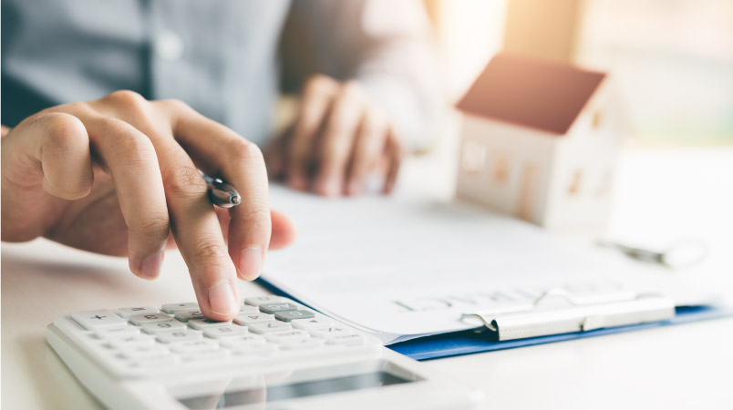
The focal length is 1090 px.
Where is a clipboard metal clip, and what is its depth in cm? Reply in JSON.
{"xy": [572, 313], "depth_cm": 53.0}
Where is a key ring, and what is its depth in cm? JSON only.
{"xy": [667, 255], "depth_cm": 68.3}
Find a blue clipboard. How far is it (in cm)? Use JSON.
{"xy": [486, 343], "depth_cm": 51.1}
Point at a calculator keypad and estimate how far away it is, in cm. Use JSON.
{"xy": [210, 337], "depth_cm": 45.7}
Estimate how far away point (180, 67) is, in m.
1.007
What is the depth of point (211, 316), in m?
0.473
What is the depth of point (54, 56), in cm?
93.3
